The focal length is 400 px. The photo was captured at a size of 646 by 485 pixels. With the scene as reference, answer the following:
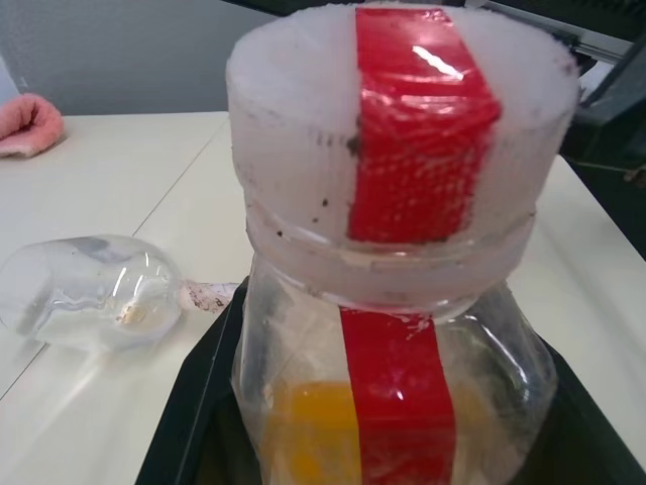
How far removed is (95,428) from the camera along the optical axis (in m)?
0.232

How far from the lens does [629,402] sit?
0.238 meters

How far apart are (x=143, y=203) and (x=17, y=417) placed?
23.8cm

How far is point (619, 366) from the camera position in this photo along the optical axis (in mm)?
257

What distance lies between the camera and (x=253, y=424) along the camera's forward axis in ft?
0.205

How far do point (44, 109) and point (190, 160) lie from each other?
28.4 cm

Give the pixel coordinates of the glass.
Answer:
(92,291)

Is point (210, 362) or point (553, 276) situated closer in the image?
point (210, 362)

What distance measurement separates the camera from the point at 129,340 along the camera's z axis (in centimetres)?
25.5

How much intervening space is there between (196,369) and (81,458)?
219 millimetres

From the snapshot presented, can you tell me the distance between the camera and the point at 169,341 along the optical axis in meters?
0.268

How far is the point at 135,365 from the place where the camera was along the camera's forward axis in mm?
259

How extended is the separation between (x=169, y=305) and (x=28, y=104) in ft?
1.705

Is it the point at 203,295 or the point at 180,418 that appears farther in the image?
the point at 203,295

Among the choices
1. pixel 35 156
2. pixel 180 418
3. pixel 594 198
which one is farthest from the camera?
pixel 35 156

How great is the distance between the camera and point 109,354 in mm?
267

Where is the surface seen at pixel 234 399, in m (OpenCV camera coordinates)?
(-0.014, 0.025, 0.062)

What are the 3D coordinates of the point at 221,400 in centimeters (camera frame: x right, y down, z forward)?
(-1.6, 2.4, 6.0)
